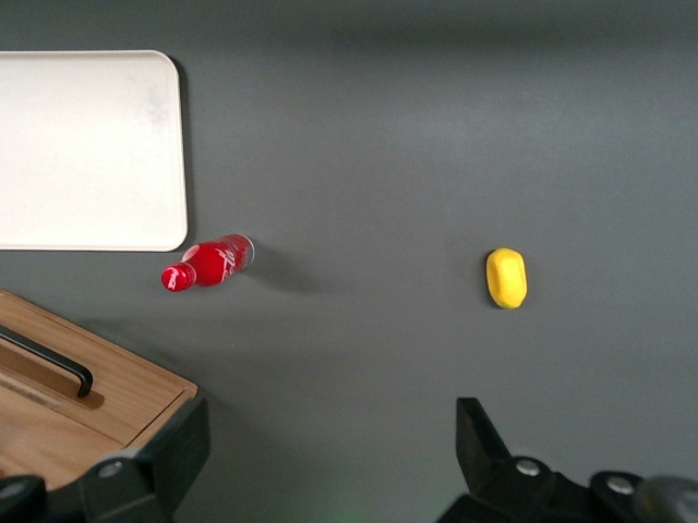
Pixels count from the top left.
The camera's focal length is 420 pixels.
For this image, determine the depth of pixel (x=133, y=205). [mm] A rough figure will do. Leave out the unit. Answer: 589
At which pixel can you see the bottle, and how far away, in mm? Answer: (x=209, y=263), 464 millimeters
